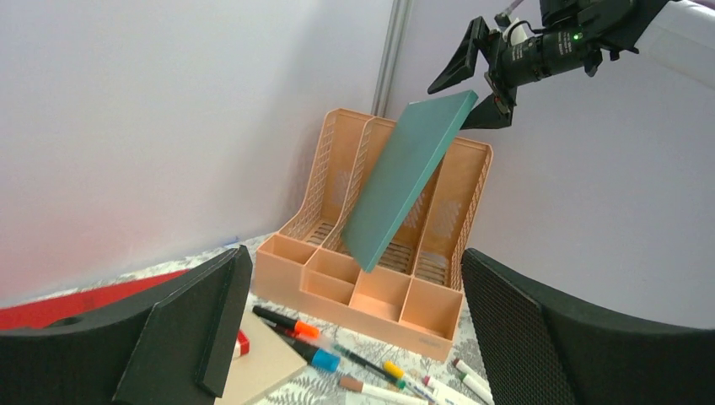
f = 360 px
Camera-to-point <20, 276> range in centimetres? Just the number.
48.8
What is the distance between the camera and point <115, 216> in centimetres? Just the number.
54.6
How far off is point <379, 372> from whoever took this picture in centimetres? Just the number.
49.8
Say the depth of point <117, 373>. Answer in centimetres. Just the number.
6.8
depth from camera for point <378, 107>
Answer in centimetres. Just the number.
89.2
Now find how far point <115, 216> is from point <378, 107>. Answer in centimetres. Just the number.
60.1
Find the distance between point <48, 161> and the camera. Answer in centimetres. Just the number.
45.9
